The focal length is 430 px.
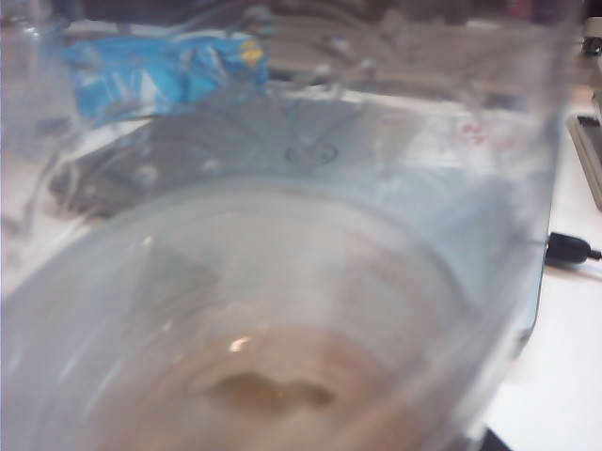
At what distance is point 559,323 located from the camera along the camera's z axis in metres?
0.209

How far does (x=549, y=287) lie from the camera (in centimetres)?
22.8

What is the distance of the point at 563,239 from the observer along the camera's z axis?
0.237 metres

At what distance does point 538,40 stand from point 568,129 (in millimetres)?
157

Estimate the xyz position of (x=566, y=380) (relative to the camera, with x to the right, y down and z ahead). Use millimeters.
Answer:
(112, 67, 184)

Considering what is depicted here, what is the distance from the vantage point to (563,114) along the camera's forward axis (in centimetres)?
40.5

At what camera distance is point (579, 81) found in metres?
0.468

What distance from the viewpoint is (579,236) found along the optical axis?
10.34 inches

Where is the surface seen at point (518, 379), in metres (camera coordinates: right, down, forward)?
(0.092, 0.067, 0.186)

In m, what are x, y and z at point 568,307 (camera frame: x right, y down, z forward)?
(0.132, 0.042, 0.217)

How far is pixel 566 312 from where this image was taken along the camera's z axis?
0.215 meters

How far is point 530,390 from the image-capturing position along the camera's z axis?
181 millimetres

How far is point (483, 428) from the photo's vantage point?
169 millimetres
